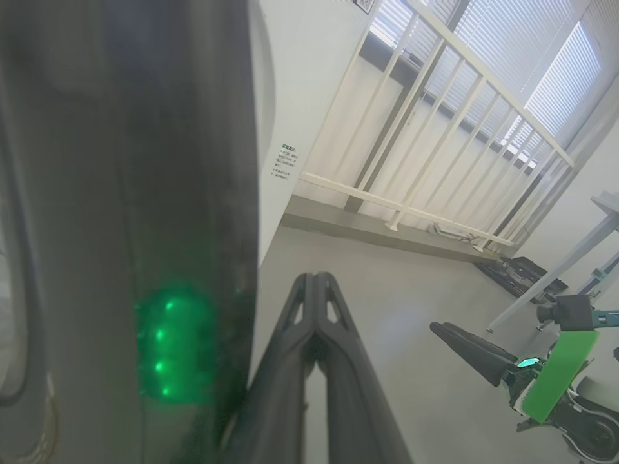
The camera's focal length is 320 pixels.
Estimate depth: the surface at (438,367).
1.01 meters

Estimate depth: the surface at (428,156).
1.65 meters

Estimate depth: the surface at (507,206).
2.15 meters

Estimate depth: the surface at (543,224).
2.27 meters

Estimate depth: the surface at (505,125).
1.70 meters

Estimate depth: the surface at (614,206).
1.05 meters

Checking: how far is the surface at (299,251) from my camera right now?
1.30 meters

